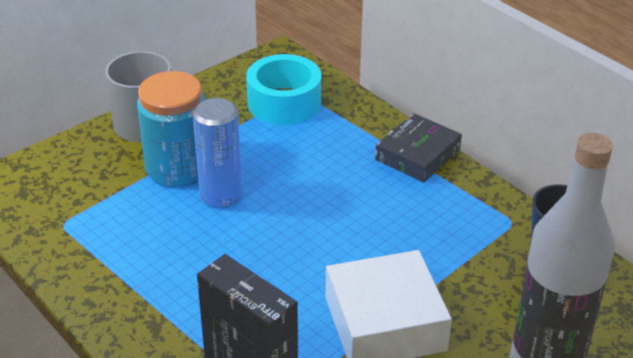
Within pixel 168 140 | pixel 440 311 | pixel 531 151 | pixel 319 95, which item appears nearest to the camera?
pixel 440 311

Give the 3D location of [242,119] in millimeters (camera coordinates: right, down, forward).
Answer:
(-102, -82, 1436)

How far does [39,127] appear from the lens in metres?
1.496

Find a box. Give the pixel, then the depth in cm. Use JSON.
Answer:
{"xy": [418, 147], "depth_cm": 134.7}

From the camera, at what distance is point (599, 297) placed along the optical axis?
0.997 m

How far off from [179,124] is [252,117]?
198 mm

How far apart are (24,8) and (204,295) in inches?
23.29

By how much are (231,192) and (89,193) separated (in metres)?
0.183

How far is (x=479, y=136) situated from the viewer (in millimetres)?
1619

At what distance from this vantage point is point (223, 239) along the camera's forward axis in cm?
125.2

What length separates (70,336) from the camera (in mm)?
1138

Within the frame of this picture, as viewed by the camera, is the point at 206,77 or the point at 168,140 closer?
the point at 168,140

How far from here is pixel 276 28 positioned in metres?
3.383

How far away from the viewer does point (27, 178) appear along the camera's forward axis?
1.336m

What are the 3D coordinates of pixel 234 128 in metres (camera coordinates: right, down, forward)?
(-0.096, -0.059, 1.228)

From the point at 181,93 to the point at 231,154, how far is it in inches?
3.87

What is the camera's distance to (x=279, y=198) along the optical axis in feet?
4.294

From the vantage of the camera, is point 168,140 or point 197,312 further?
point 168,140
